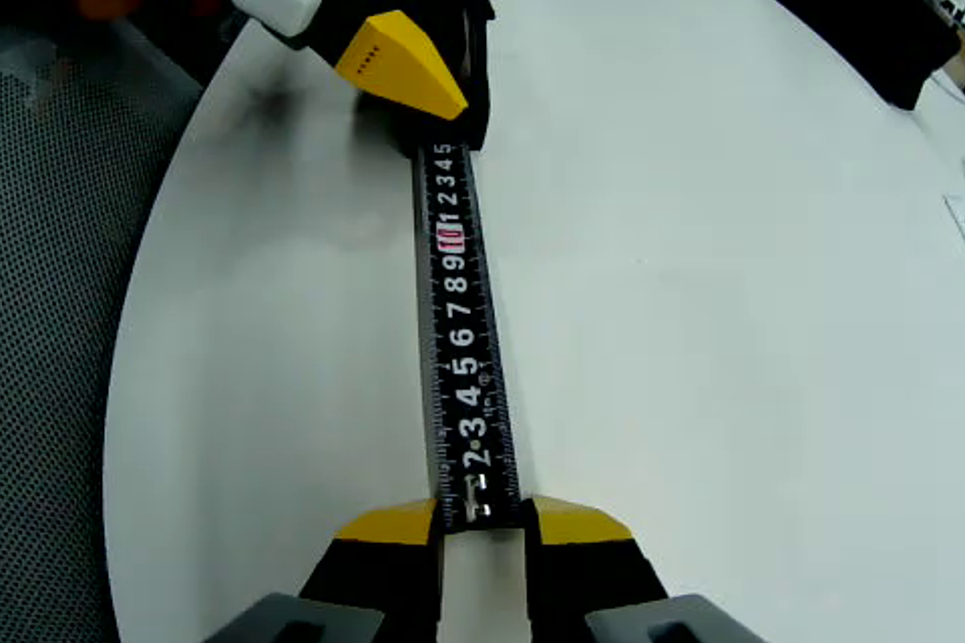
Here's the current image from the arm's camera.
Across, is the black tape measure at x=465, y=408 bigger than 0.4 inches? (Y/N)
Y.

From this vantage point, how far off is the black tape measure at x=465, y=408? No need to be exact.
Around 0.13 meters.

